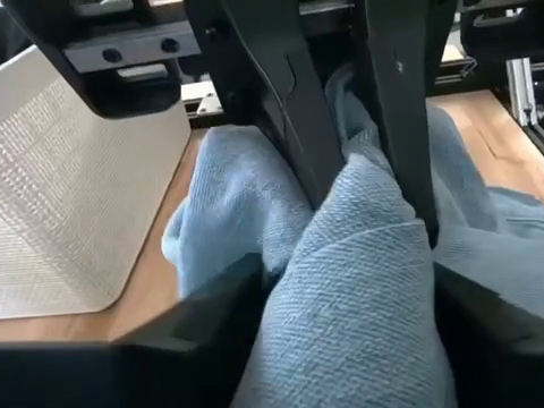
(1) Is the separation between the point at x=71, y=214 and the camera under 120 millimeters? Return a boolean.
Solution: false
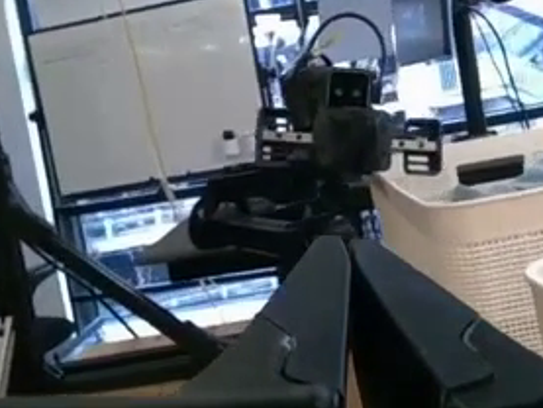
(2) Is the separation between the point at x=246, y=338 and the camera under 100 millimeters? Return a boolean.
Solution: true
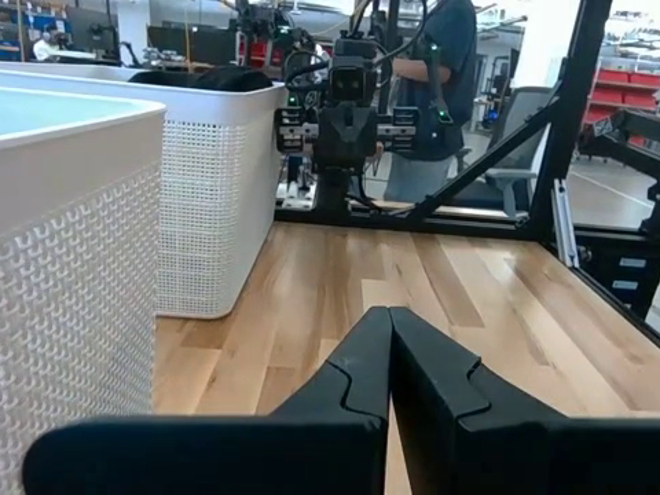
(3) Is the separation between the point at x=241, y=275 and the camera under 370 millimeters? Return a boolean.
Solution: false
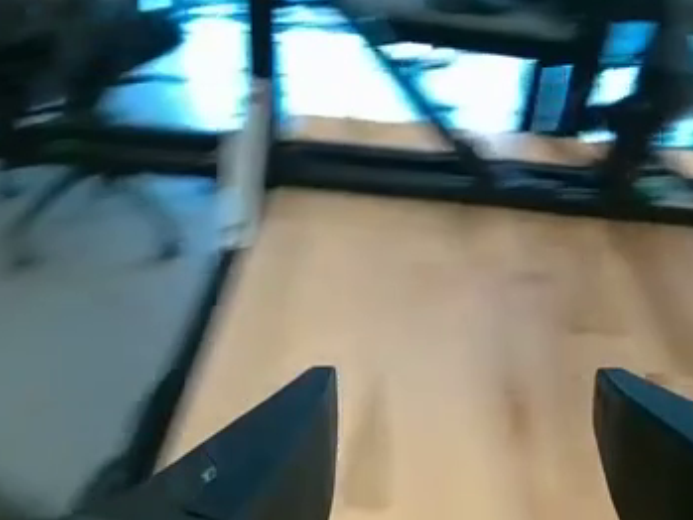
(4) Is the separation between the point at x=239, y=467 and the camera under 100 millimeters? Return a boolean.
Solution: true
